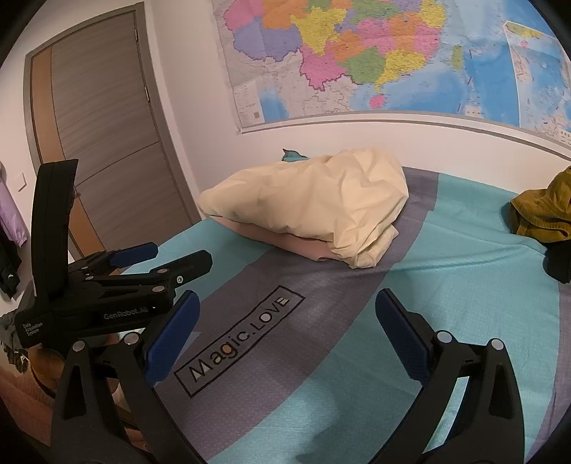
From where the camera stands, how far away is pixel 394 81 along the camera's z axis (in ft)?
0.958

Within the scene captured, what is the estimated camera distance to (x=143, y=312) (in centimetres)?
9.3

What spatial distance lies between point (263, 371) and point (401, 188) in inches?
11.46

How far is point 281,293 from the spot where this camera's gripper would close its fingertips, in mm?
125

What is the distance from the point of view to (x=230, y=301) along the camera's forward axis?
0.255 m

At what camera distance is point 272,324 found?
0.706ft

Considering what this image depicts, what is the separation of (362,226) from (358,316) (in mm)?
96

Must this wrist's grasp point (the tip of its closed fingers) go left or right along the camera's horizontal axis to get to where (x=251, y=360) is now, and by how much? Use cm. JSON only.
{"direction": "left", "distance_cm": 3.4}

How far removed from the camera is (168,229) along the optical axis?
4.282 feet

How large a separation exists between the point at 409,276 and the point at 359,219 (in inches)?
3.51

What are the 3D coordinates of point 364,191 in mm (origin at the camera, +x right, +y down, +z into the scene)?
(101, -51, 271)

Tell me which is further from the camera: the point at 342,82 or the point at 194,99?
the point at 194,99

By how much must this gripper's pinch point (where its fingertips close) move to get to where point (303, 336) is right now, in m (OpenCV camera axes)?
(0.015, 0.065, 0.066)

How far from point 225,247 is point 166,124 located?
119.4 cm

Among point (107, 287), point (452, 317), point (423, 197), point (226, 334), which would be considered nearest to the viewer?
point (107, 287)

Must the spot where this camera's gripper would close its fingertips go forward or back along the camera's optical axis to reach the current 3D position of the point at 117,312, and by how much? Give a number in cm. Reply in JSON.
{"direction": "back", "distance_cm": 4.5}

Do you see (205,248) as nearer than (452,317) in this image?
No

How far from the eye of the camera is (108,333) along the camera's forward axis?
0.081 m

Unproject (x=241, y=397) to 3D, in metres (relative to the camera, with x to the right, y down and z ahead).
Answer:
(-0.039, 0.145, 0.150)

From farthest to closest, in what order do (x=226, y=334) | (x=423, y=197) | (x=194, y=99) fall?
1. (x=194, y=99)
2. (x=423, y=197)
3. (x=226, y=334)

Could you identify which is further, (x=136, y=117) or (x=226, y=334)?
(x=136, y=117)

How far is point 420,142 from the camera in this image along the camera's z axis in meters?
0.325

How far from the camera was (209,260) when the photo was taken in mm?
163

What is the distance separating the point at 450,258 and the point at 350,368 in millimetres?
179

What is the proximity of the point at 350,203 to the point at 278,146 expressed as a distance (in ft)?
1.374

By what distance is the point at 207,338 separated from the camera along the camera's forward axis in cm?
21.3

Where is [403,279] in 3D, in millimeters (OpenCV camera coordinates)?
(130, 53, 217)
